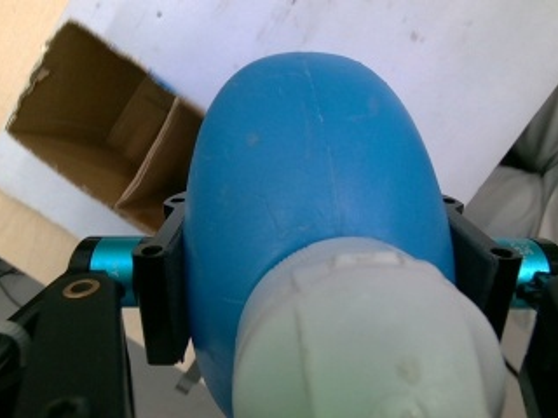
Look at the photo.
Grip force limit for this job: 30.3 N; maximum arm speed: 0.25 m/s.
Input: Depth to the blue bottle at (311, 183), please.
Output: Roughly 7.9 cm from the viewpoint.
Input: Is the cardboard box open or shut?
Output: The cardboard box is open, and you can see inside it.
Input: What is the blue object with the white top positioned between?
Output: It is between the two black jaws of the gripper.
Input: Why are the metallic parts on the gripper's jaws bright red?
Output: They aren't red; the metallic parts on the gripper are teal blue.
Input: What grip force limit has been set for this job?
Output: The grip force limit is set to 30.3 N.
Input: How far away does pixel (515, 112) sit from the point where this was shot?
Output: Its depth is about 42.4 cm.
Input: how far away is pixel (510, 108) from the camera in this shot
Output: Around 42.3 cm.
